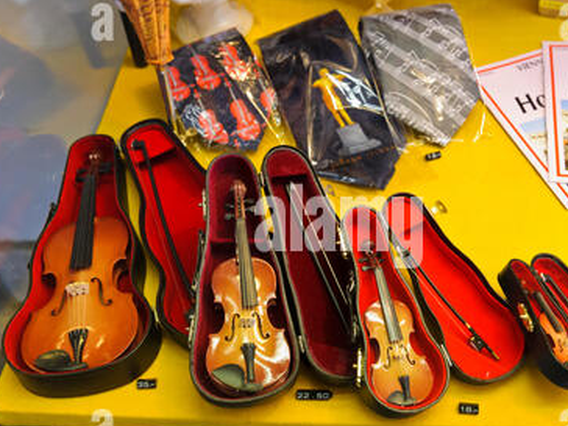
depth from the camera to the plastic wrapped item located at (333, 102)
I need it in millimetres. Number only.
761
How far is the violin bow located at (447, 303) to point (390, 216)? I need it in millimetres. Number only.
91
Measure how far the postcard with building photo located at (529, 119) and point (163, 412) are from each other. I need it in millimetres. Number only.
412
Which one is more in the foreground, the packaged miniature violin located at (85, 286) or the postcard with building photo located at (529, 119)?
packaged miniature violin
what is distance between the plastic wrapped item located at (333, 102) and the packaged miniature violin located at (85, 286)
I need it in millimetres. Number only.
276
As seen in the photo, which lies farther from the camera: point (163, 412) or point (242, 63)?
point (242, 63)
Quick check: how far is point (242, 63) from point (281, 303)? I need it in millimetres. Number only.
269
